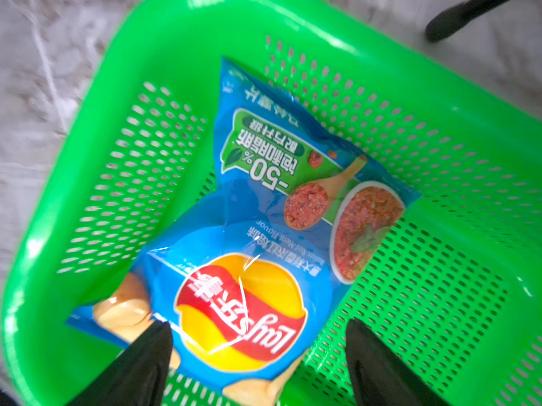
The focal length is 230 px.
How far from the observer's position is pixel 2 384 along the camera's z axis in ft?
0.78

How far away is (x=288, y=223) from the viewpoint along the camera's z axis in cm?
12.4

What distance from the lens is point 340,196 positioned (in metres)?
0.14

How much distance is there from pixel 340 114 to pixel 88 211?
168 millimetres

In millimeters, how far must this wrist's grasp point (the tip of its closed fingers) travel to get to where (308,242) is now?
53

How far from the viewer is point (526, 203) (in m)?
0.14

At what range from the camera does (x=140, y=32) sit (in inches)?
4.54

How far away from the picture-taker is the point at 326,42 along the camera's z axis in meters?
0.11

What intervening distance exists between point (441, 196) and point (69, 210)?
0.813 ft

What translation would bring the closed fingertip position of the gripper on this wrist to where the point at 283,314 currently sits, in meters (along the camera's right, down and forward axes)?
(0.012, 0.012, 0.043)

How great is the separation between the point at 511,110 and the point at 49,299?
26.8 centimetres

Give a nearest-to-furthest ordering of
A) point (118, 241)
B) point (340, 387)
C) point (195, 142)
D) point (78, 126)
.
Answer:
point (78, 126) → point (118, 241) → point (195, 142) → point (340, 387)

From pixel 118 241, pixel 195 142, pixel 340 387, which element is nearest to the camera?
pixel 118 241

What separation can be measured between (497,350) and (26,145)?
479mm

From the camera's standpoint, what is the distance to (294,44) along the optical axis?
12.1cm

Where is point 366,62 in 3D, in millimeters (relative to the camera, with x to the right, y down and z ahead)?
(46, -64, 114)

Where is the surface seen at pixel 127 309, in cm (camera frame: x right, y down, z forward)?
(-8.7, 6.1, 13.4)

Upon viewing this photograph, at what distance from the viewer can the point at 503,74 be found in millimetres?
201

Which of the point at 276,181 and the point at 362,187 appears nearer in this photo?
the point at 276,181

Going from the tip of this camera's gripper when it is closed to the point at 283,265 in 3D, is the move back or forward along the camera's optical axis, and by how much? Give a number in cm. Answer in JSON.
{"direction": "forward", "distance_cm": 3.5}

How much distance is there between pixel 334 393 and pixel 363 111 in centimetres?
23.0

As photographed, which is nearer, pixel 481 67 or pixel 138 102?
pixel 138 102

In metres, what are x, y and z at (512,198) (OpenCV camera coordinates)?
(0.139, -0.003, 0.140)

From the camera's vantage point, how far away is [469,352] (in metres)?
0.21

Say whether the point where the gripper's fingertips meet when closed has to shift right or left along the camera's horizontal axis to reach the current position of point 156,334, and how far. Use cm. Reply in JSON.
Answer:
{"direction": "left", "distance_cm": 3.7}

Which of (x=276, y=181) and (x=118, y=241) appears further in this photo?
(x=118, y=241)

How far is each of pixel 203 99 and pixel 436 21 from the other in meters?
0.19
